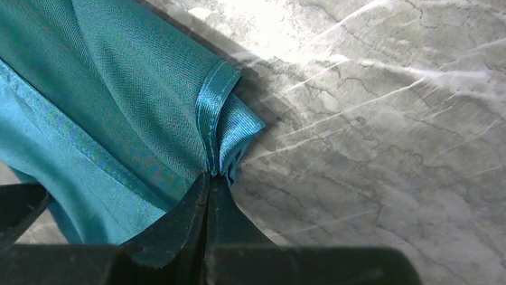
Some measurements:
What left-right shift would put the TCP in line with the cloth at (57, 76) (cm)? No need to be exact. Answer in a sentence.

Measured left/right from the fingertips, the cloth at (57, 76) sits 7 cm left.

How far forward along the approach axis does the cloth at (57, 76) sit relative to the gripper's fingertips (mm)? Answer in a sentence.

Projected onto the approach axis, the distance from the fingertips to the cloth at (57, 76) comes to 44 mm.

